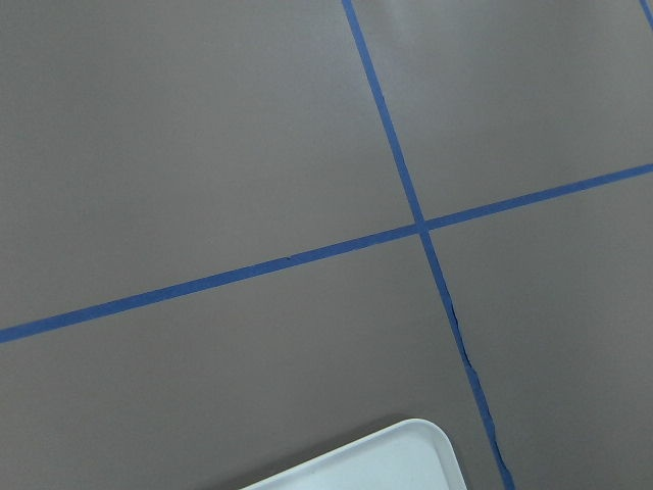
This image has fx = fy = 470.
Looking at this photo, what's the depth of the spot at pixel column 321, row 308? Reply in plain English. The spot at pixel column 321, row 308 sits 41.7 centimeters from the camera.
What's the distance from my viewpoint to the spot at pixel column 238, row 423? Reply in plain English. The z-distance from the camera to the spot at pixel column 238, row 423 is 38.2 centimeters.
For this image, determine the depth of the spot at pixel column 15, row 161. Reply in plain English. The camera's distance to the spot at pixel column 15, row 161 comes out to 38.4 centimeters.
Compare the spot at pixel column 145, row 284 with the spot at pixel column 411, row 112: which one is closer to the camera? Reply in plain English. In the comparison between the spot at pixel column 145, row 284 and the spot at pixel column 411, row 112, the closer to the camera is the spot at pixel column 145, row 284.
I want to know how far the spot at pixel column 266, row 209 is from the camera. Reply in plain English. The camera sees the spot at pixel column 266, row 209 at a depth of 42.4 centimeters.
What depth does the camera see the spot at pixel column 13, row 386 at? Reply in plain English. The image puts the spot at pixel column 13, row 386 at a depth of 35.1 centimeters.
